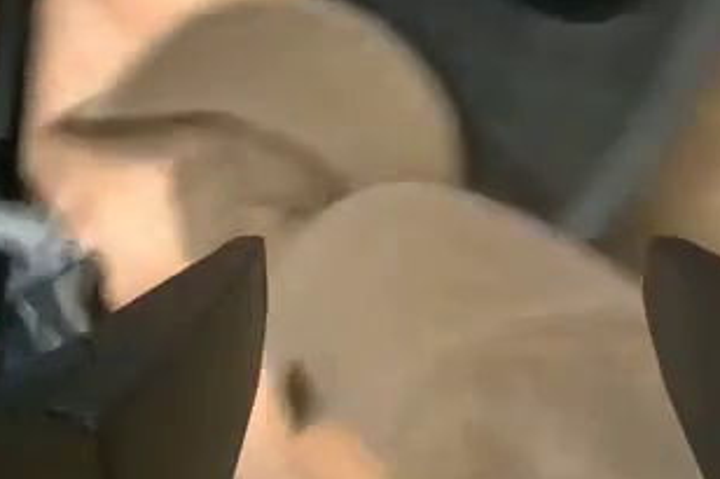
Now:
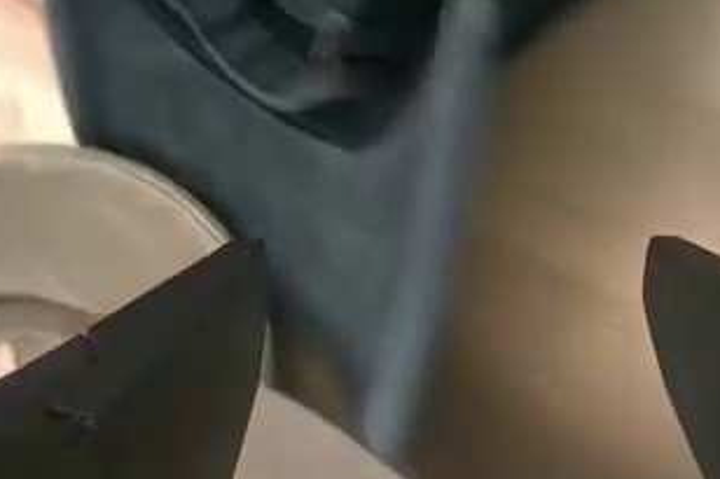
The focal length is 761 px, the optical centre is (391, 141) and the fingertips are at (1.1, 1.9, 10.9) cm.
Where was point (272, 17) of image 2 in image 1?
out of view
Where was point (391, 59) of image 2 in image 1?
out of view
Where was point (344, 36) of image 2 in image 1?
out of view
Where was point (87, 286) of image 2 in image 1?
[292, 115]
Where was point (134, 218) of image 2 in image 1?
[354, 60]
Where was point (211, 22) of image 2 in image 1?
out of view
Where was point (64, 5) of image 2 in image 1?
out of view
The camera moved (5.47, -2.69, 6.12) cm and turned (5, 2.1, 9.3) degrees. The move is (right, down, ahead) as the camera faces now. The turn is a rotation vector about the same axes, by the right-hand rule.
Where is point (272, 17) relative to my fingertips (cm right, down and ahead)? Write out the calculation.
Match in image 1: out of view, so can't triangulate
Estimated depth ≈ 20.0 cm
Right of the camera = (x - centre x) · depth / focal length = (272 - 391) · 20.0 / 761 = -3.1 cm
Down from the camera = (y - centre y) · depth / focal length = (17 - 141) · 20.0 / 761 = -3.3 cm
Offset = (right, down, depth) - fingertips = (-3.1, -3.3, 20.0) - (1.1, 1.9, 10.9) = (-4.2, -5.2, 9.1) cm
Between the fingers? no
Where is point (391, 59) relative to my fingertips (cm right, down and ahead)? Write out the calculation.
Match in image 1: out of view, so can't triangulate
Estimated depth ≈ 16.9 cm
Right of the camera = (x - centre x) · depth / focal length = (391 - 391) · 16.9 / 761 = 0.0 cm
Down from the camera = (y - centre y) · depth / focal length = (59 - 141) · 16.9 / 761 = -1.8 cm
Offset = (right, down, depth) - fingertips = (0.0, -1.8, 16.9) - (1.1, 1.9, 10.9) = (-1.1, -3.7, 6.0) cm
Between the fingers? no
